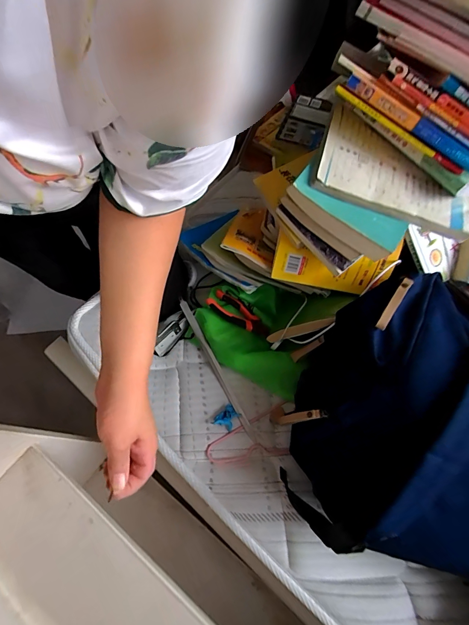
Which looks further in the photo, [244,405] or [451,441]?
[244,405]

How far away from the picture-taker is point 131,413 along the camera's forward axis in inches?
12.44

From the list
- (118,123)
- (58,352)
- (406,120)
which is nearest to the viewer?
(118,123)

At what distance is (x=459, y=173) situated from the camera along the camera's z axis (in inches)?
16.95

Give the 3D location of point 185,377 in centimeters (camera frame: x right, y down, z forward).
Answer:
(-9.5, 12.5, 61.2)

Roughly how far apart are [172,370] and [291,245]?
12.95 inches

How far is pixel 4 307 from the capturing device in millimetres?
1150

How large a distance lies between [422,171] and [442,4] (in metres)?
0.184

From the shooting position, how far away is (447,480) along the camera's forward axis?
375 millimetres

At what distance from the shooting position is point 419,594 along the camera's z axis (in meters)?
0.458

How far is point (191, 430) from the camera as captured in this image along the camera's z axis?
56.1cm

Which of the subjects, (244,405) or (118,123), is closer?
(118,123)

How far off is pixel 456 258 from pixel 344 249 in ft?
0.852

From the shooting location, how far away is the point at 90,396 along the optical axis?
73.4cm

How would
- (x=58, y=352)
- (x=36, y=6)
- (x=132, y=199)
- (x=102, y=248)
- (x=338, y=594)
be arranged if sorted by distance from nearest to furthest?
1. (x=36, y=6)
2. (x=132, y=199)
3. (x=102, y=248)
4. (x=338, y=594)
5. (x=58, y=352)

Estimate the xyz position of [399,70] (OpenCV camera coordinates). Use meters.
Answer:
(0.217, -0.319, 0.417)

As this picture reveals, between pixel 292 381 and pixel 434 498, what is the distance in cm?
26.3

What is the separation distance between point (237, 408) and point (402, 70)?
1.829 feet

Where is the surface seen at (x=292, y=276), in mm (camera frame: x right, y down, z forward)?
(102, -64, 557)

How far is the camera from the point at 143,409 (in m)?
0.326

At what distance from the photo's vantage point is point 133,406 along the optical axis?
31.9cm

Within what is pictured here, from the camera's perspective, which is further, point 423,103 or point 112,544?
point 112,544

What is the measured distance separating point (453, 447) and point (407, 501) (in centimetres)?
8.3
